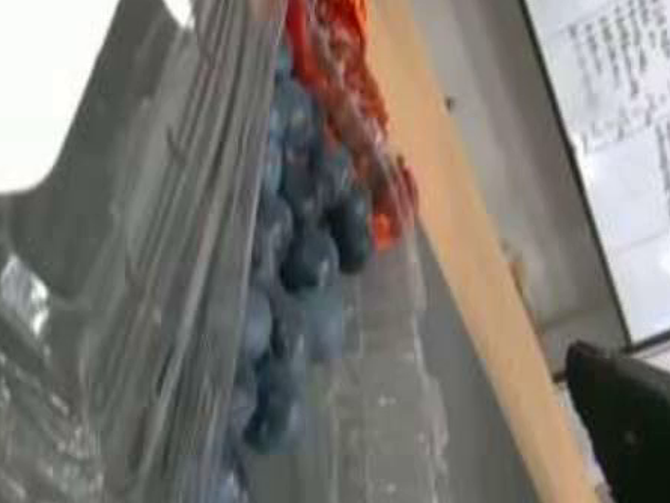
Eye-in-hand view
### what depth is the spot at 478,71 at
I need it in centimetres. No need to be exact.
about 311 centimetres

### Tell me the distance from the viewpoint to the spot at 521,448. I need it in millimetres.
about 593 millimetres

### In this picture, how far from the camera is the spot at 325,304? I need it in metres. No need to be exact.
about 0.23 metres

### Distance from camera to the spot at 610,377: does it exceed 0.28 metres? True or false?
false

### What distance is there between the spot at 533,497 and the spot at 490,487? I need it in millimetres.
about 128 millimetres

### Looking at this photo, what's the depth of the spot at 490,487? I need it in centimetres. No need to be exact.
about 46 centimetres

